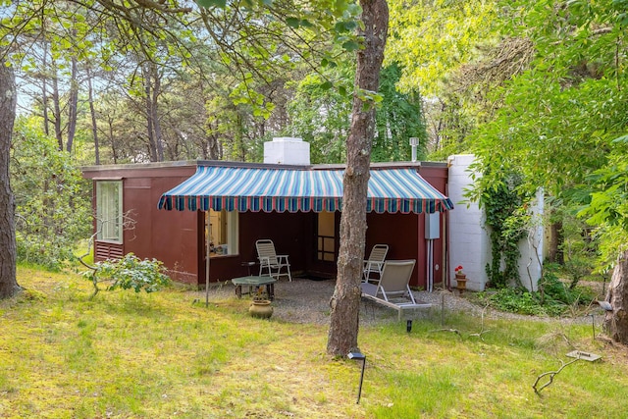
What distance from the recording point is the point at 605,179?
3.08m

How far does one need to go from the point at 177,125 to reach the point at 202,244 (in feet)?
46.6

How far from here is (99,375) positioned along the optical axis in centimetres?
500

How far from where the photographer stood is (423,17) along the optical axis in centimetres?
1063

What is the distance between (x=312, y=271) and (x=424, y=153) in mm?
9642

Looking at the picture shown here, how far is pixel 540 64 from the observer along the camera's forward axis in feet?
15.1

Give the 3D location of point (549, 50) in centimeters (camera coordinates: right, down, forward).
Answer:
(208, -141, 448)

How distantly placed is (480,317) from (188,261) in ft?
19.7

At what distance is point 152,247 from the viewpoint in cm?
1170

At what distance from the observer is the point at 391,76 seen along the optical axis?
1906 cm

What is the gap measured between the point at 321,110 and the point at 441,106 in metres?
8.21

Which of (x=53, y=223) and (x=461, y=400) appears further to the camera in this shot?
(x=53, y=223)

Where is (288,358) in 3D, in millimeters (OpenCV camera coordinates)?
(-294, 1752, 5949)

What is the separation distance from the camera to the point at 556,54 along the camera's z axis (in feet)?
15.0

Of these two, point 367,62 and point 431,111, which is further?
point 431,111

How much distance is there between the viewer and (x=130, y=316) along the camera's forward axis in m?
7.67

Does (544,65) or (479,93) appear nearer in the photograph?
(544,65)

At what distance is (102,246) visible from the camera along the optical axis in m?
13.2

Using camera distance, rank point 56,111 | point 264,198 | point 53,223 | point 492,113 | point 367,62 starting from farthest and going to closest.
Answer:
1. point 56,111
2. point 53,223
3. point 492,113
4. point 264,198
5. point 367,62

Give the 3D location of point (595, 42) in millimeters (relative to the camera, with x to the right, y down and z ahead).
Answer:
(2361, -1401, 4254)

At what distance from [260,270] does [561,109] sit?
8.36 metres

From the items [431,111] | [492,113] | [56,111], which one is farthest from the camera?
[431,111]

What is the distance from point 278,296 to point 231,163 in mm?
2957
